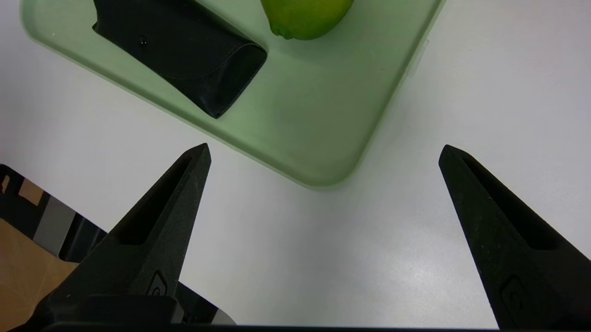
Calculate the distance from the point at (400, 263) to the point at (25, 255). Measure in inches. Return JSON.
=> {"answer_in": 69.1}
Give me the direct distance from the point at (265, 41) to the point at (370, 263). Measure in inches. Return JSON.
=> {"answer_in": 8.0}
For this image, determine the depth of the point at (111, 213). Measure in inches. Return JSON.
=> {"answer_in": 11.8}
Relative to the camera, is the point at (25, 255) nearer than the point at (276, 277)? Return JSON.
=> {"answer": false}
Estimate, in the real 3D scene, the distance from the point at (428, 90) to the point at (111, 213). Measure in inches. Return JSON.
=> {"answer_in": 12.4}
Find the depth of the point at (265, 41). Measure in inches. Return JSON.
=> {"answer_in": 10.0}
